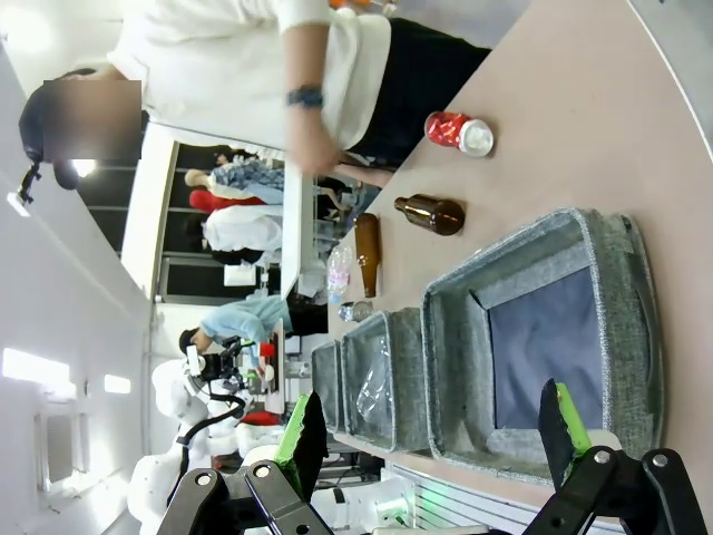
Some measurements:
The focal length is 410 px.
[request] depth check: the surface at (475, 138) beyond the surface at (205, 78)? Answer yes or no.
[reply] No.
[request] Estimate the distance between the camera and the Can basket at (446, 323). In m, please.
[reply] Roughly 0.514 m.
[request] Estimate the camera's range to the red can at (450, 129). In m, please.
[reply] Roughly 0.515 m.
[request] quick q: the surface at (145, 165) farther from cam than the surface at (406, 365)? Answer yes or no.
[reply] Yes.
[request] please estimate depth for the surface at (690, 235)
In m, please.
[reply] Roughly 0.233 m.
